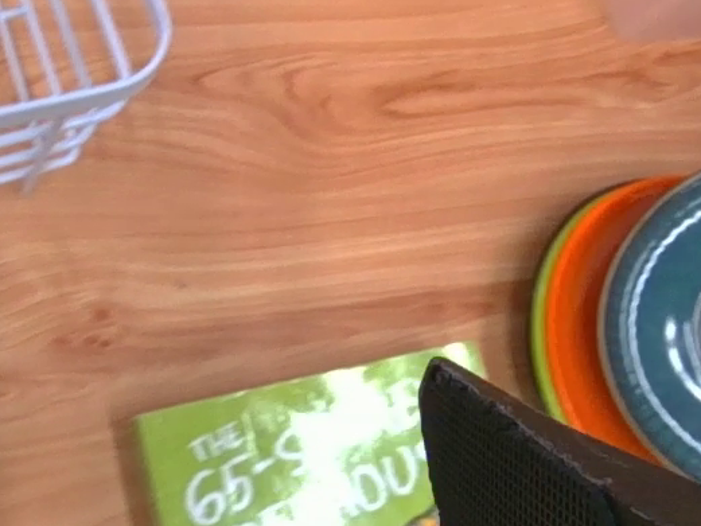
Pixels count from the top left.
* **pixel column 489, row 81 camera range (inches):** 16.6
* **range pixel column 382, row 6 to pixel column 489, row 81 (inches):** 2.4
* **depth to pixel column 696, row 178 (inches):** 14.9
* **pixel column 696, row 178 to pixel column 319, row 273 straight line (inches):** 6.0
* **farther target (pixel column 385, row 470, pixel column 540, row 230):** pixel column 540, row 230
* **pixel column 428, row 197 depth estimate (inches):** 15.4
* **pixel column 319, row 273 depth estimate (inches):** 14.3
